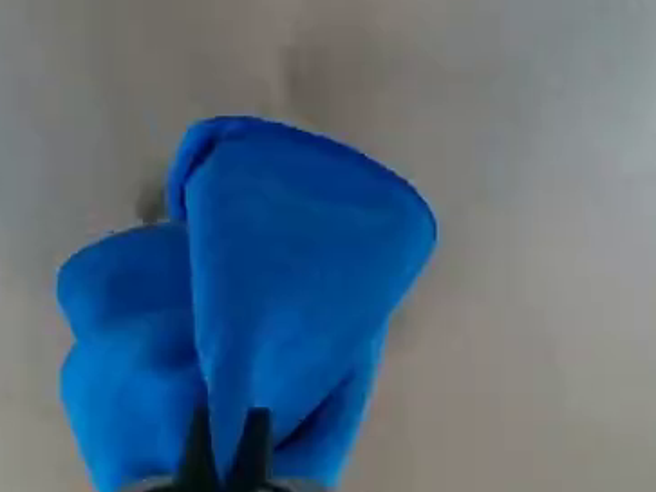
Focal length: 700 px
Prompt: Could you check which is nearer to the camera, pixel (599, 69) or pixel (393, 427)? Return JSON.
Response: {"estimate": "pixel (599, 69)"}

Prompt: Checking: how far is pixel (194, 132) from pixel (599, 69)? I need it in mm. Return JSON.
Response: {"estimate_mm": 184}

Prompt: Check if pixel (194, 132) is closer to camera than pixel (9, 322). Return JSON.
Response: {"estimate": true}

